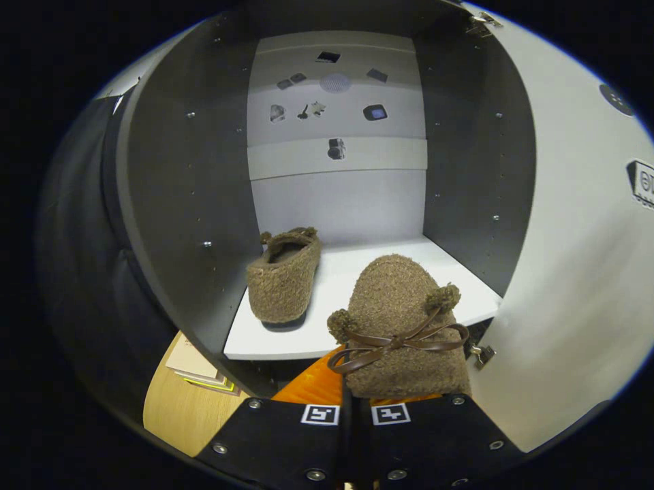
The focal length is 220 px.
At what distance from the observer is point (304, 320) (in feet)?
0.79

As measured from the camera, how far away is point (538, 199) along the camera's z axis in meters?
0.14

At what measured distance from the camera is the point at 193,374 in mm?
333

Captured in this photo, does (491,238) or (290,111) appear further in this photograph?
(290,111)

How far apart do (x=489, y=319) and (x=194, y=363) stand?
55.4 cm

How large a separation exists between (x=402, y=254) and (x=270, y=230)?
0.847 ft

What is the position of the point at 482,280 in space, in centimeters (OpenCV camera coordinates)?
(22.2, 5.7, 26.1)

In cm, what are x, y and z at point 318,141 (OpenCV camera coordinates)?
(-2.0, -21.5, 36.4)

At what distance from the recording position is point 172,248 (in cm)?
15.4

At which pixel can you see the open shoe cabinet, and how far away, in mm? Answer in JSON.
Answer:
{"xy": [184, 177], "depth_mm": 172}

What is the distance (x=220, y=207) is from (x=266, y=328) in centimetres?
17.5

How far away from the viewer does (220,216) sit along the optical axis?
256 millimetres

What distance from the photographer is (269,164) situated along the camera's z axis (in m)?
0.38

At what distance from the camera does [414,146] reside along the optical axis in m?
0.37

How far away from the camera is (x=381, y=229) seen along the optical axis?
1.458 feet

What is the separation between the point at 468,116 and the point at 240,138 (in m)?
0.36

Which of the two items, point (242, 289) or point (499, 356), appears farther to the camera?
point (242, 289)

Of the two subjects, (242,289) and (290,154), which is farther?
(290,154)
